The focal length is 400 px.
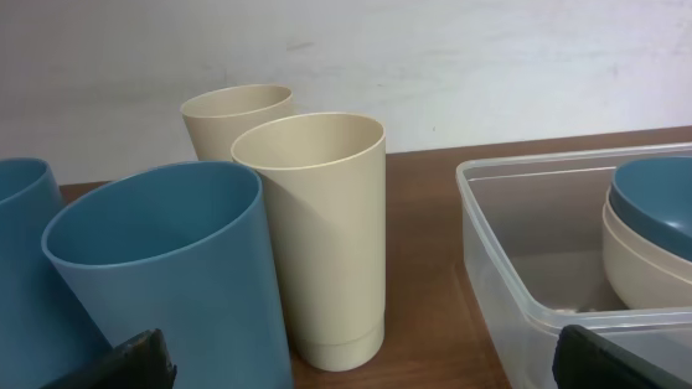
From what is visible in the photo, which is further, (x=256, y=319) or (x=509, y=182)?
(x=509, y=182)

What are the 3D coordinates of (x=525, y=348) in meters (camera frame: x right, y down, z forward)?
(0.101, 0.087, 0.218)

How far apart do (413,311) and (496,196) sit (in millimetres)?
122

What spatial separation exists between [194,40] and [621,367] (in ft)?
1.952

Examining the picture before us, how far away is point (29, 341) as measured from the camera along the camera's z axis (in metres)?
0.221

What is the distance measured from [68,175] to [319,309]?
56.7 centimetres

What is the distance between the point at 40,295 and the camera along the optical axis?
21.7 centimetres

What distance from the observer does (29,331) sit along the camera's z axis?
0.718 ft

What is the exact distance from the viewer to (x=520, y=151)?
599 millimetres

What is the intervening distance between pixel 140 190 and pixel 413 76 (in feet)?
1.489

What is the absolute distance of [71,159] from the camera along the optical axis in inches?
24.58

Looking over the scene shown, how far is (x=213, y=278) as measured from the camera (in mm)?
159

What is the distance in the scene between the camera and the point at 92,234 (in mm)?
197

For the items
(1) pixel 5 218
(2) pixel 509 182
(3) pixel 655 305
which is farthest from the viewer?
(2) pixel 509 182

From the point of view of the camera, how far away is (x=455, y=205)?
18.71 inches

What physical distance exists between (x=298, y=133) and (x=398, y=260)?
180 millimetres

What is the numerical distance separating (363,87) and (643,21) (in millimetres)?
411

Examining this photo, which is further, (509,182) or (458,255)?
(458,255)

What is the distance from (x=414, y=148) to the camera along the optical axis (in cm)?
63.4

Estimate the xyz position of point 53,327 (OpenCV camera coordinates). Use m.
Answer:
(-0.160, 0.073, 0.226)

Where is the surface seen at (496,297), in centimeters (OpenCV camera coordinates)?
(10.0, 6.9, 25.9)

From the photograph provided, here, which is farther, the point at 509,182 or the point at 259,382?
the point at 509,182

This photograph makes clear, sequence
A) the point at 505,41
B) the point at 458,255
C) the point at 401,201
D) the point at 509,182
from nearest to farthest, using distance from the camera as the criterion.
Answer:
the point at 509,182
the point at 458,255
the point at 401,201
the point at 505,41
